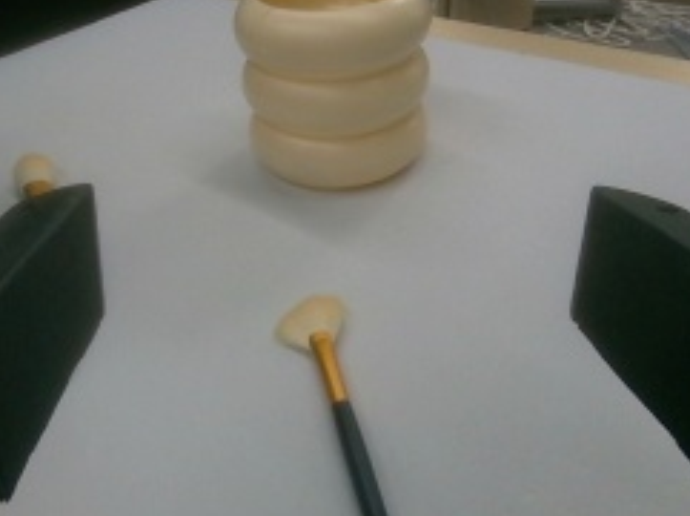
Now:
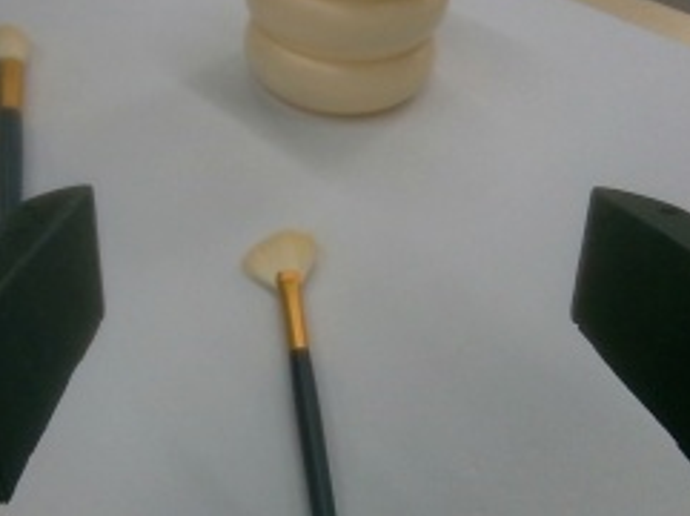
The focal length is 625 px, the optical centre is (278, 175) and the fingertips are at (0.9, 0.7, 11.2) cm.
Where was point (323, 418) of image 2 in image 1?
[372, 466]
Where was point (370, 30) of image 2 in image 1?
[362, 105]
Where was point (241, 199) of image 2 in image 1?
[266, 274]
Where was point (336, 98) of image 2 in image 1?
[341, 173]
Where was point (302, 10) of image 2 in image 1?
[297, 96]
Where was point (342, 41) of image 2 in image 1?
[338, 119]
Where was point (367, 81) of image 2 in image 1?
[368, 153]
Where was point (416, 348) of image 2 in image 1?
[453, 389]
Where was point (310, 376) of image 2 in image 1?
[355, 427]
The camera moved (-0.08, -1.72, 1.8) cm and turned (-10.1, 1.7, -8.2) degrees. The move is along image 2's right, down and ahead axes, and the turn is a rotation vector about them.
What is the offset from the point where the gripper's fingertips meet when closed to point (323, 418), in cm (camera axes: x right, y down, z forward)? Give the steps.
Same point in image 1: (372, 466)
Lens distortion: small
Corrected for the turn = (372, 466) rotated by (10.1, -1.7, 8.2) degrees = (316, 349)
Parallax in y = 349 - 418 = -69 px
Pixels from centre = 349 - 175 = 174 px
Depth = (focal length * move down - pixels from centre * move ahead) / parallax = (625 * (-1.72) - 174 * 1.8) / (-69) = (-1075 - 313.2) / (-69) = -1388.2 / (-69) = 20.1 cm
Right of the camera = (x - centre x) * depth / focal length = (323 - 278) * 20.1 / 625 = 1.4 cm
Down from the camera = (y - centre y) * depth / focal length = (418 - 175) * 20.1 / 625 = 7.8 cm
From the fingertips = (right, down, depth) - fingertips = (1.4, 7.8, 20.1) - (0.9, 0.7, 11.2) = (0.5, 7.1, 8.9) cm
If I closed now, would that point be between the fingertips? no
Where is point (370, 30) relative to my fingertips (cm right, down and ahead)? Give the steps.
Same point in image 1: (362, 105)
Lens distortion: small
Corrected for the turn = (362, 105) rotated by (10.1, -1.7, 8.2) degrees = (363, 3)
Parallax in y = 3 - 30 = -27 px
Pixels from centre = 3 - 175 = -172 px
Depth = (focal length * move down - pixels from centre * move ahead) / parallax = (625 * (-1.72) - (-172) * 1.8) / (-27) = (-1075 - (-309.6)) / (-27) = -765.4 / (-27) = 28.3 cm
Right of the camera = (x - centre x) * depth / focal length = (370 - 278) * 28.3 / 625 = 4.2 cm
Down from the camera = (y - centre y) * depth / focal length = (30 - 175) * 28.3 / 625 = -6.6 cm
From the fingertips = (right, down, depth) - fingertips = (4.2, -6.6, 28.3) - (0.9, 0.7, 11.2) = (3.3, -7.3, 17.1) cm
If I closed now, would that point be between the fingertips? no
